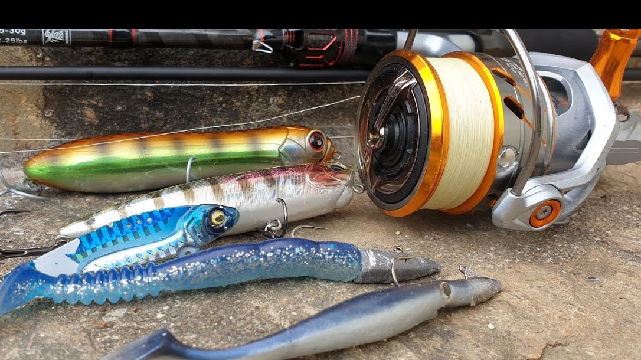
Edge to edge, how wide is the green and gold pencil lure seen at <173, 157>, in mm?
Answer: 19 mm
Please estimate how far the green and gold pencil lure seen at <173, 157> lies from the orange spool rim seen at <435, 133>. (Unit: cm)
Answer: 10.3 cm
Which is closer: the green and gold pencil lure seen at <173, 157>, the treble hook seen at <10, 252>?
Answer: the treble hook
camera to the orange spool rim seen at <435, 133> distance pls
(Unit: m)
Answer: 0.285 m
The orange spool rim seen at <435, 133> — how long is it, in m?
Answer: 0.047 m
